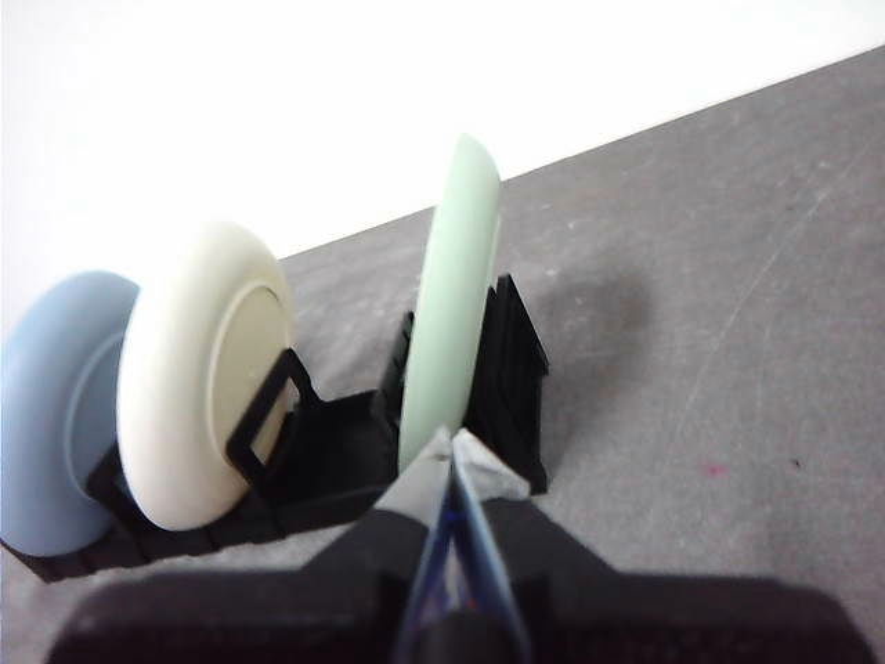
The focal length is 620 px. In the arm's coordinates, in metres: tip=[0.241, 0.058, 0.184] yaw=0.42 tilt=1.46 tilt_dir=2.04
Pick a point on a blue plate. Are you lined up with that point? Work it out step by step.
Blue plate: pixel (62, 349)
Going straight down, the gripper lands: below the picture
Offset right in the picture ≈ -0.257 m
Offset up in the picture ≈ 0.222 m
Picture right, in the arm's axes = (cos(yaw), sin(yaw)) = (cos(0.42), sin(0.42)) = (0.913, 0.408)
Picture up, in the arm's axes = (-sin(yaw), cos(yaw)) = (-0.408, 0.913)
Move = offset right · picture right + offset up · picture up = -0.257 · (0.913, 0.408) + 0.222 · (-0.408, 0.913) = (-0.325, 0.098) m
New position = tip + move = (0.241, 0.058) + (-0.325, 0.098) = (-0.084, 0.156) m
Distance to move = √((-0.325)² + 0.098²) = 0.339 m
Lined up (within 0.02 m)? 0.339 ≥ 0.02, so no
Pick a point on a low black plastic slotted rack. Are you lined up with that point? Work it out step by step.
Low black plastic slotted rack: pixel (329, 466)
Going straight down, the gripper lands: below the picture
Offset right in the picture ≈ -0.155 m
Offset up in the picture ≈ 0.238 m
Picture right, in the arm's axes = (cos(yaw), sin(yaw)) = (cos(0.42), sin(0.42)) = (0.913, 0.408)
Picture up, in the arm's axes = (-sin(yaw), cos(yaw)) = (-0.408, 0.913)
Move = offset right · picture right + offset up · picture up = -0.155 · (0.913, 0.408) + 0.238 · (-0.408, 0.913) = (-0.239, 0.154) m
New position = tip + move = (0.241, 0.058) + (-0.239, 0.154) = (0.002, 0.212) m
Distance to move = √((-0.239)² + 0.154²) = 0.284 m
Lined up (within 0.02 m)? 0.284 ≥ 0.02, so no
